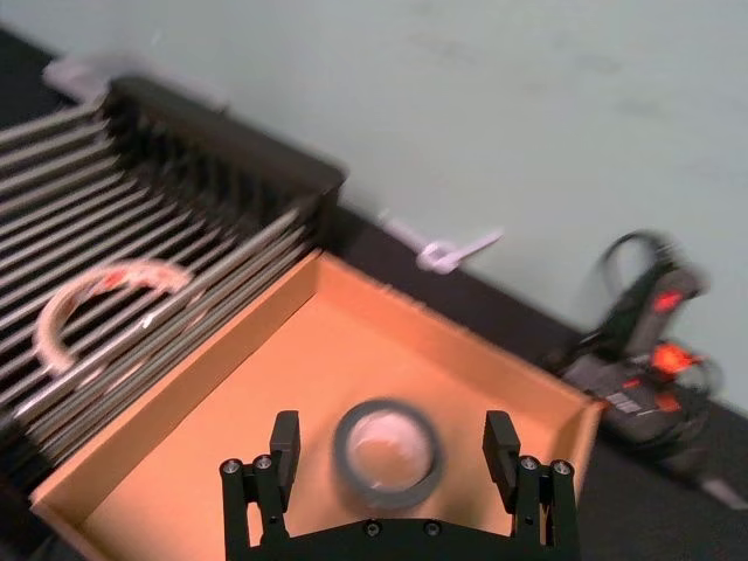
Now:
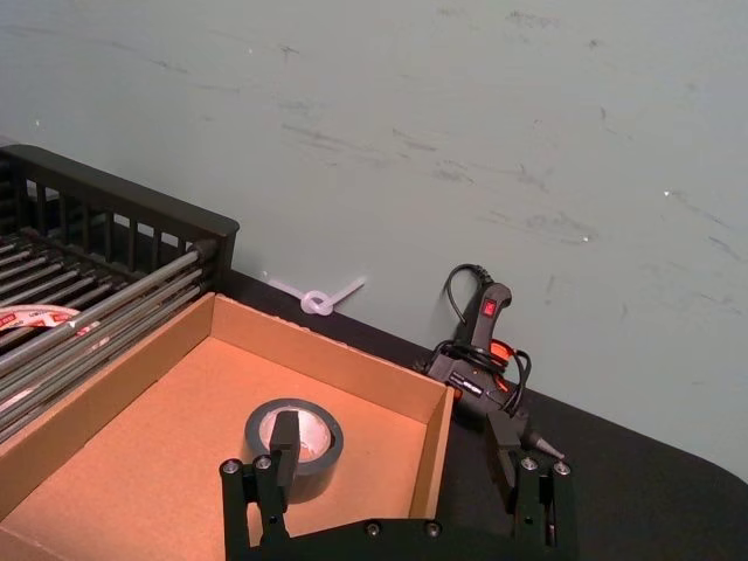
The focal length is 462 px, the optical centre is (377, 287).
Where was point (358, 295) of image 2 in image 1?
[491, 249]
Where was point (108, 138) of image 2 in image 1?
[219, 55]
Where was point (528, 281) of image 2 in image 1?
[736, 265]
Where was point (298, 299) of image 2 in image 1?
[416, 254]
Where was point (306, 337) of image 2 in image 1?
[416, 318]
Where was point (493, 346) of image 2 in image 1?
[663, 351]
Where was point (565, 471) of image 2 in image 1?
on the gripper
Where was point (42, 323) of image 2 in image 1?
[147, 282]
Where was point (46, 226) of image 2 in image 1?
[159, 161]
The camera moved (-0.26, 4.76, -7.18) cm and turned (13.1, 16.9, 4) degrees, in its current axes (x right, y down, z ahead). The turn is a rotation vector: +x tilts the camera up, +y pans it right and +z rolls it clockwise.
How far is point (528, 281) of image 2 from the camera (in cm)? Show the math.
Same point in image 1: (736, 265)
Lens distortion: small
Corrected for the turn = (736, 265) rotated by (-13.1, -16.9, -4) degrees = (557, 350)
Disparity in y = 350 - 281 = 69 px
Pixels from centre = 350 - 287 = 63 px
Depth = (focal length * move down - pixels from centre * move ahead) / disparity = (462 * 4.76 - 63 * (-7.18)) / 69 = (2199.12 - (-452.34)) / 69 = 2651.46 / 69 = 38.4 cm
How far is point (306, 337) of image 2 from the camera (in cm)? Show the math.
Same point in image 1: (416, 318)
Lens distortion: small
Corrected for the turn = (416, 318) rotated by (-13.1, -16.9, -4) degrees = (283, 432)
Disparity in y = 432 - 337 = 95 px
Pixels from centre = 432 - 287 = 145 px
Depth = (focal length * move down - pixels from centre * move ahead) / disparity = (462 * 4.76 - 145 * (-7.18)) / 95 = (2199.12 - (-1041.1)) / 95 = 3240.22 / 95 = 34.1 cm
